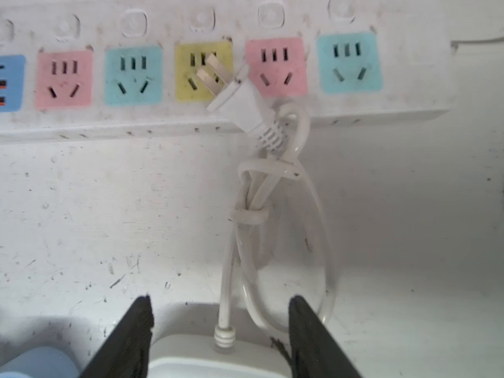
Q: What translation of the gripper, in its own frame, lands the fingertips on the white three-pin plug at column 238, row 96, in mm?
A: right 11, up 48, forward 71
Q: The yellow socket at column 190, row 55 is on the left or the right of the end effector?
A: left
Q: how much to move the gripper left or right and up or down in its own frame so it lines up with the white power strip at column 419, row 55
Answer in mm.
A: right 115, up 62
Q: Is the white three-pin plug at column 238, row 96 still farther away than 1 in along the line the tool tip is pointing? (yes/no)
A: yes
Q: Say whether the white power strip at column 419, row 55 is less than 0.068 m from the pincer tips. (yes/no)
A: no
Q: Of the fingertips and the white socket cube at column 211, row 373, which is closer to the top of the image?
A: the fingertips
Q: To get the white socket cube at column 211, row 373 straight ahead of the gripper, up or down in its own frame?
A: down
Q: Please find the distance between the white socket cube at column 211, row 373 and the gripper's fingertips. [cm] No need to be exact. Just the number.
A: 7
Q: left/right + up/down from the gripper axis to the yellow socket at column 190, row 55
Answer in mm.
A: left 16, up 61
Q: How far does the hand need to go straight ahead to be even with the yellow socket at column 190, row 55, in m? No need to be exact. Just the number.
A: 0.11
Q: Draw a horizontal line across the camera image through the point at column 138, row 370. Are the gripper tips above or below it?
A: above
